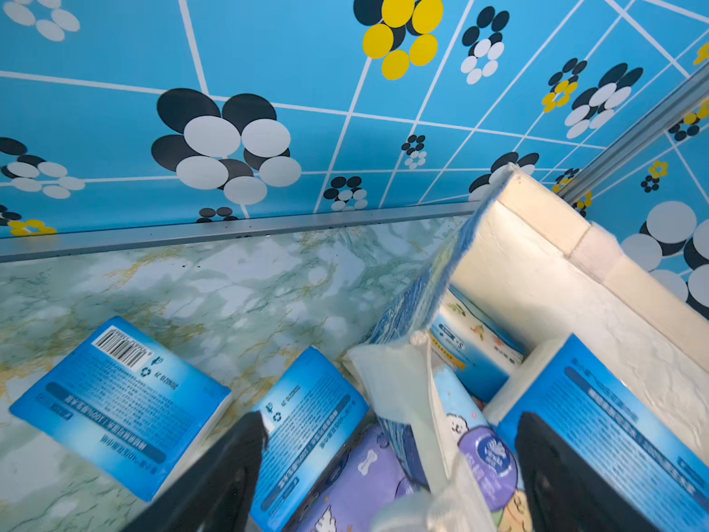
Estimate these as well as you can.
Right now, the cream loop handle at pixel (436, 425) is 0.085 meters from the gripper tips.
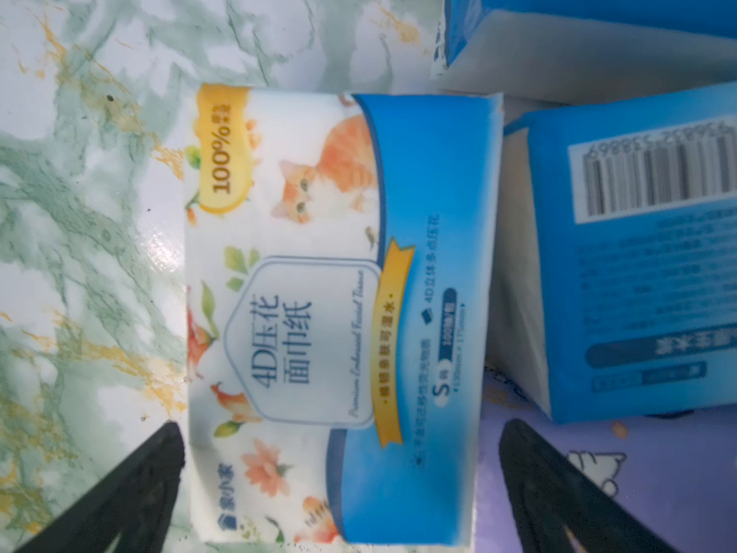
Right now, the orange cat is 0.074 meters from the gripper tips.
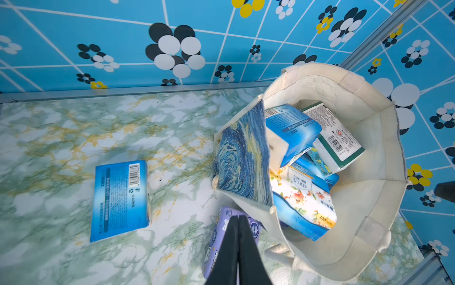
Right now, the lilac pack at pixel (216, 242) is 0.025 meters from the gripper tips.
